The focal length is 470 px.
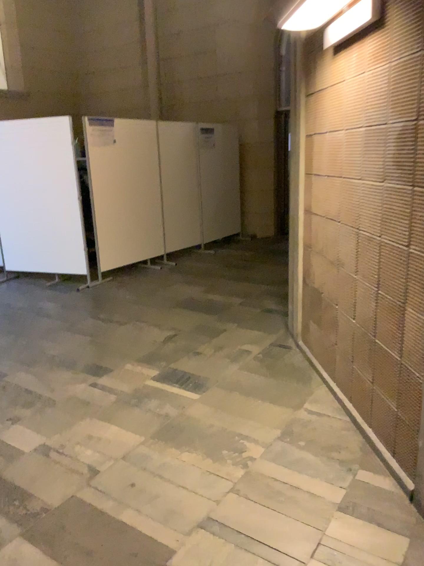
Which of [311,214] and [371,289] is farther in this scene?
[311,214]

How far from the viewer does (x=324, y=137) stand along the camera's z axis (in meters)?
2.88

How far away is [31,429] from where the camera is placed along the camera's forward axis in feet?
8.59

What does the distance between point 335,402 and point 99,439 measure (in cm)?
138

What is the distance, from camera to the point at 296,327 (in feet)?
12.1

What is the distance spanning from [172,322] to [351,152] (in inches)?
89.9

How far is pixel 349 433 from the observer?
250 cm

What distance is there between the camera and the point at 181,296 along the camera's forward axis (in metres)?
4.91

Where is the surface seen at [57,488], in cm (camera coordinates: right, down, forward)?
(-70, 97, 215)

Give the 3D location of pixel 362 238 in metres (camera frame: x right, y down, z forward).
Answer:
(0.78, -0.20, 2.42)

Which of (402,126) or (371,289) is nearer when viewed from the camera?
(402,126)

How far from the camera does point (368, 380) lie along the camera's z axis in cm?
244

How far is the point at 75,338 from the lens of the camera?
153 inches

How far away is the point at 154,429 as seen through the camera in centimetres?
260

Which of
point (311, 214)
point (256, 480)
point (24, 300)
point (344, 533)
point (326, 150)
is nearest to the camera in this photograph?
point (344, 533)

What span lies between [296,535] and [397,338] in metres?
0.93

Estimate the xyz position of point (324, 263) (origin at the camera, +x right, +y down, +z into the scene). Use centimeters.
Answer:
(73, -9, 303)

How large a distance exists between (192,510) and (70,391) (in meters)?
1.34

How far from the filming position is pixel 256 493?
6.85ft

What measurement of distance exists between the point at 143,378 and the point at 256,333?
1103 millimetres

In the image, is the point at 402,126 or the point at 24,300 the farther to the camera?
the point at 24,300

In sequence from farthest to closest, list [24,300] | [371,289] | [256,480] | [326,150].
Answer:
[24,300] > [326,150] > [371,289] > [256,480]

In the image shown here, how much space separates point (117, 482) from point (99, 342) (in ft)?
5.67
